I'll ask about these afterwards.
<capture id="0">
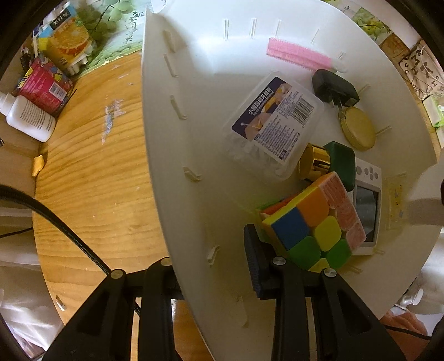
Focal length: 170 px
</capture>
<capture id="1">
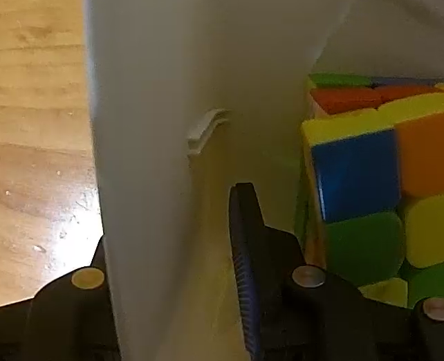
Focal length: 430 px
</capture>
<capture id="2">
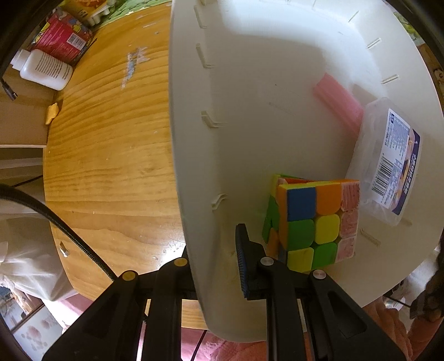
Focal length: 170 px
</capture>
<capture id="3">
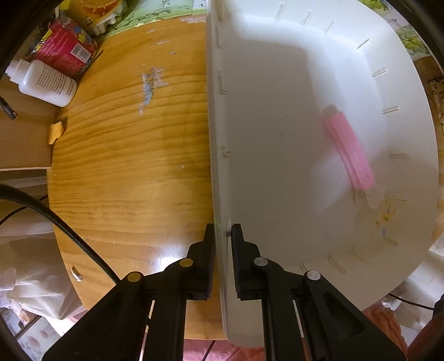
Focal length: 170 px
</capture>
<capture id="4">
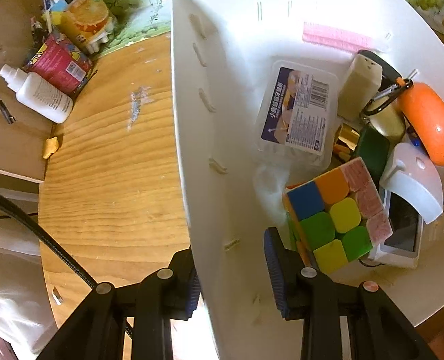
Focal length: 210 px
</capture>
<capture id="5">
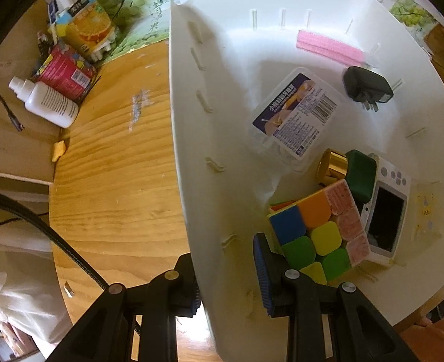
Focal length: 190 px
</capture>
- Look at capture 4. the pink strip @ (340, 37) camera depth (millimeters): 158
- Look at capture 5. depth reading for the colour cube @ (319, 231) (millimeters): 96
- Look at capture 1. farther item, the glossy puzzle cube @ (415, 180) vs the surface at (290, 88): surface at (290, 88)
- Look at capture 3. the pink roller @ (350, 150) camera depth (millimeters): 150
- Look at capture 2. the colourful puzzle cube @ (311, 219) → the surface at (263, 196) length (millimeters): 58
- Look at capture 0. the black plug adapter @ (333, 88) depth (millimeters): 132
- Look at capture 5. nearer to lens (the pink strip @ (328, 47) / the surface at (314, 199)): surface at (314, 199)
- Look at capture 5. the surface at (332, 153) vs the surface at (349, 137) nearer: surface at (332, 153)
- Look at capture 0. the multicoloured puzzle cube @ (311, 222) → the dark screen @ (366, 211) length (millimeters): 90
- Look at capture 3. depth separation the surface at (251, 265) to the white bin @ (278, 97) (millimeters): 67
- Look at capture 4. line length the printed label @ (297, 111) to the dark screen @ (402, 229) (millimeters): 123
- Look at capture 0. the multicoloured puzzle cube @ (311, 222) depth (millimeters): 82
